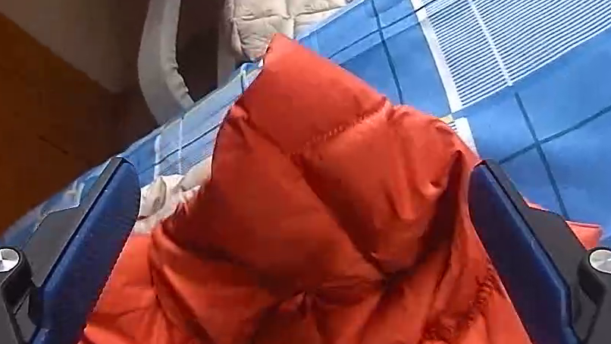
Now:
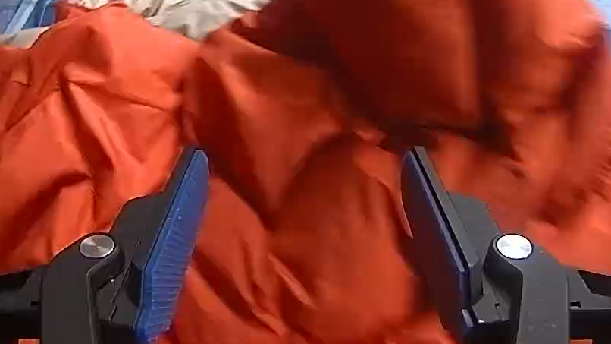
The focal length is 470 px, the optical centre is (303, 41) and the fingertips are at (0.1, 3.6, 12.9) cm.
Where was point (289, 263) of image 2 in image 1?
out of view
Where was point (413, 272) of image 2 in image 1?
out of view
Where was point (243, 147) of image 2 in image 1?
[205, 330]
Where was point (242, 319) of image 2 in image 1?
out of view
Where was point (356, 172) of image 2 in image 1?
[287, 338]
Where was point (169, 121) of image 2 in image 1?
[154, 311]
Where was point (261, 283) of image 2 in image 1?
out of view
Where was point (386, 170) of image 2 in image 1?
[312, 328]
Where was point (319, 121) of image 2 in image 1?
[254, 301]
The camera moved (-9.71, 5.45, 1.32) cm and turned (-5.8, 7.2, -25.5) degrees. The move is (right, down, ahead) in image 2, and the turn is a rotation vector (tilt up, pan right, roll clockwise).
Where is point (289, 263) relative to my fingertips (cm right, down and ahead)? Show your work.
In image 1: out of view, so can't triangulate
Estimated depth ≈ 14.8 cm
Right of the camera ≈ -0.5 cm
Down from the camera ≈ 7.6 cm
From the fingertips = (right, down, depth) − fingertips = (-0.5, 7.6, 14.8) − (0.1, 3.6, 12.9) = (-0.6, 4.0, 1.9) cm
Between the fingers? no
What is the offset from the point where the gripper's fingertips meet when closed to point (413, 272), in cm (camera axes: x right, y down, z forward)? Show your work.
In image 1: out of view, so can't triangulate
Estimated depth ≈ 13.5 cm
Right of the camera ≈ 3.6 cm
Down from the camera ≈ 7.4 cm
From the fingertips = (right, down, depth) − fingertips = (3.6, 7.4, 13.5) − (0.1, 3.6, 12.9) = (3.5, 3.8, 0.6) cm
Between the fingers? no
